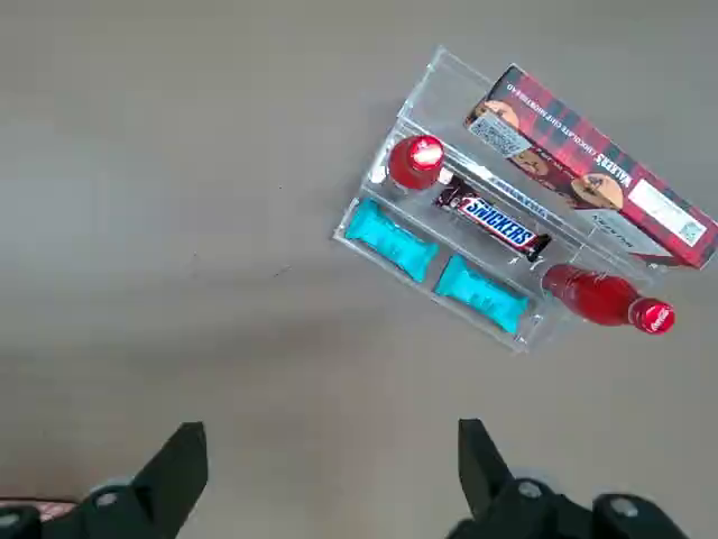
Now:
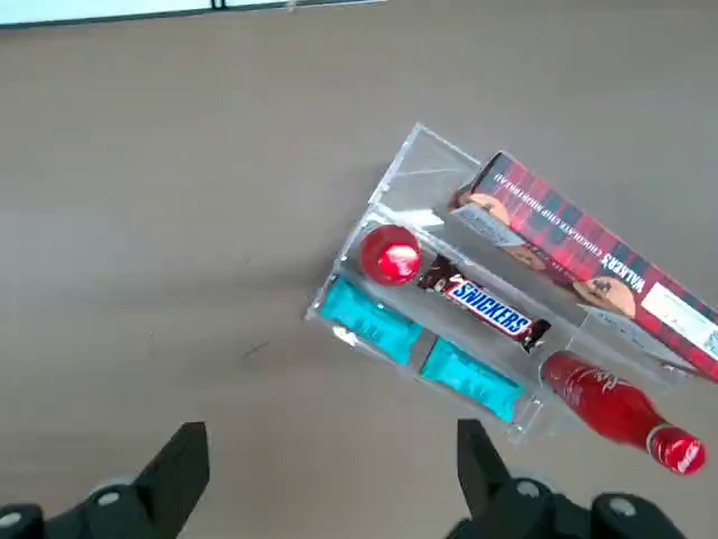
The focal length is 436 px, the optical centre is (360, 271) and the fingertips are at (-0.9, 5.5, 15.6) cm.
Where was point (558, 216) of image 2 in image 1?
[559, 120]
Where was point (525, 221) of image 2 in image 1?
[532, 125]
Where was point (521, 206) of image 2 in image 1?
[529, 111]
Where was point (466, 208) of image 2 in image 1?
[481, 118]
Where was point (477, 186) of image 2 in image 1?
[491, 95]
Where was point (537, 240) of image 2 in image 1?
[542, 141]
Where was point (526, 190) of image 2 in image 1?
[534, 98]
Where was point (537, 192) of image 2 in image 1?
[543, 100]
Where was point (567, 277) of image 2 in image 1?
[566, 176]
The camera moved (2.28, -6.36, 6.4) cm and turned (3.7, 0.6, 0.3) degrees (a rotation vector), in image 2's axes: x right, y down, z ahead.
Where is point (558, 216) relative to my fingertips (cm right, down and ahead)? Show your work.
Same point in image 1: (559, 120)
Lens distortion: small
Corrected for the turn = (559, 120) rotated by (-3.7, -0.6, -0.3) degrees = (549, 151)
Parallax in y = 151 − 216 = -65 px
Pixels from centre = 151 − 271 = -120 px
Depth = (focal length × move down − pixels from centre × move ahead) / parallax = (436 × (-6.36) − (-120) × 6.4) / (-65) = (-2772.96 − (-768)) / (-65) = -2004.96 / (-65) = 30.8 cm
Right of the camera = (x − centre x) × depth / focal length = (558 − 360) × 30.8 / 436 = 14.0 cm
Down from the camera = (y − centre y) × depth / focal length = (216 − 271) × 30.8 / 436 = -3.9 cm
Offset = (right, down, depth) − fingertips = (14.0, -3.9, 30.8) − (-0.9, 5.5, 15.6) = (14.9, -9.4, 15.2) cm
Between the fingers? no
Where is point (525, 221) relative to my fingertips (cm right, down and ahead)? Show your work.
Same point in image 1: (532, 125)
Lens distortion: small
Corrected for the turn = (532, 125) rotated by (-3.7, -0.6, -0.3) degrees = (523, 155)
Parallax in y = 155 − 221 = -66 px
Pixels from centre = 155 − 271 = -116 px
Depth = (focal length × move down − pixels from centre × move ahead) / parallax = (436 × (-6.36) − (-116) × 6.4) / (-66) = (-2772.96 − (-742.4)) / (-66) = -2030.56 / (-66) = 30.8 cm
Right of the camera = (x − centre x) × depth / focal length = (525 − 360) × 30.8 / 436 = 11.7 cm
Down from the camera = (y − centre y) × depth / focal length = (221 − 271) × 30.8 / 436 = -3.5 cm
Offset = (right, down, depth) − fingertips = (11.7, -3.5, 30.8) − (-0.9, 5.5, 15.6) = (12.6, -9.0, 15.2) cm
Between the fingers? no
